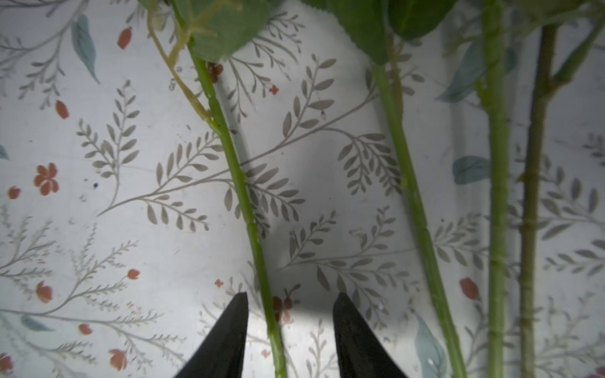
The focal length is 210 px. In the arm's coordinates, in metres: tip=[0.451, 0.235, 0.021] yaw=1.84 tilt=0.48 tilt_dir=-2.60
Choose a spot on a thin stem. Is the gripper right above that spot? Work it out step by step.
Thin stem: pixel (394, 116)
Spot straight below the gripper: (291, 295)
Error right in the picture ≈ 0.046 m
Error up in the picture ≈ 0.077 m
Picture right, in the arm's axes = (cos(yaw), sin(yaw)) = (cos(1.84), sin(1.84)) = (-0.266, 0.964)
Picture up, in the arm's axes = (-sin(yaw), cos(yaw)) = (-0.964, -0.266)
Move = error right · picture right + error up · picture up = 0.046 · (-0.266, 0.964) + 0.077 · (-0.964, -0.266) = (-0.086, 0.024) m
New position = tip + move = (0.451, 0.235) + (-0.086, 0.024) = (0.365, 0.259) m
Length of the move = √((-0.086)² + 0.024²) = 0.089 m
Lined up (within 0.02 m)? 0.089 ≥ 0.02, so no
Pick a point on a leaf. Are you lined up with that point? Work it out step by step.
Leaf: pixel (471, 167)
Spot straight below the gripper: (291, 295)
Error right in the picture ≈ 0.078 m
Error up in the picture ≈ 0.056 m
Picture right, in the arm's axes = (cos(yaw), sin(yaw)) = (cos(1.84), sin(1.84)) = (-0.266, 0.964)
Picture up, in the arm's axes = (-sin(yaw), cos(yaw)) = (-0.964, -0.266)
Move = error right · picture right + error up · picture up = 0.078 · (-0.266, 0.964) + 0.056 · (-0.964, -0.266) = (-0.075, 0.060) m
New position = tip + move = (0.451, 0.235) + (-0.075, 0.060) = (0.376, 0.295) m
Length of the move = √((-0.075)² + 0.060²) = 0.096 m
Lined up (within 0.02 m)? 0.096 ≥ 0.02, so no
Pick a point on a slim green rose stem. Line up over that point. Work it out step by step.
Slim green rose stem: pixel (215, 118)
Spot straight below the gripper: (291, 295)
Error right in the picture ≈ -0.035 m
Error up in the picture ≈ 0.080 m
Picture right, in the arm's axes = (cos(yaw), sin(yaw)) = (cos(1.84), sin(1.84)) = (-0.266, 0.964)
Picture up, in the arm's axes = (-sin(yaw), cos(yaw)) = (-0.964, -0.266)
Move = error right · picture right + error up · picture up = -0.035 · (-0.266, 0.964) + 0.080 · (-0.964, -0.266) = (-0.068, -0.055) m
New position = tip + move = (0.451, 0.235) + (-0.068, -0.055) = (0.383, 0.180) m
Length of the move = √((-0.068)² + (-0.055)²) = 0.087 m
Lined up to begin with (within 0.02 m)? 0.087 ≥ 0.02, so no
